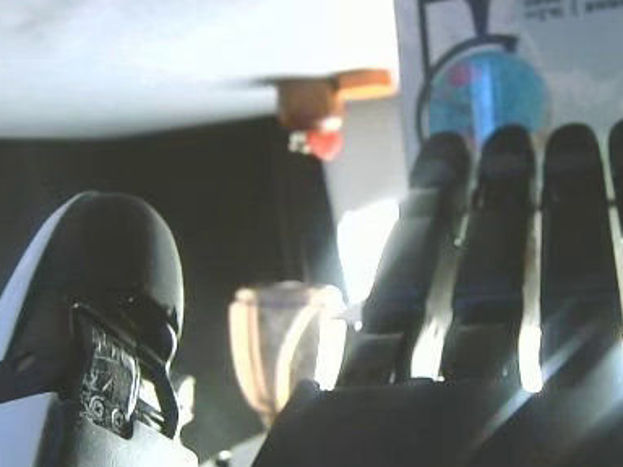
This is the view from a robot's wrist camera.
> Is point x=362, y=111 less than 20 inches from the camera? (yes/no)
no
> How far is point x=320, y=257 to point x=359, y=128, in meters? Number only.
0.218
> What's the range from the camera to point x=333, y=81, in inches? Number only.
20.9
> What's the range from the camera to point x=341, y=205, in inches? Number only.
31.1
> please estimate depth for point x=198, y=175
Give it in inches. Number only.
36.7
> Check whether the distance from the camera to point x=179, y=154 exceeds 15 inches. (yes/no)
yes
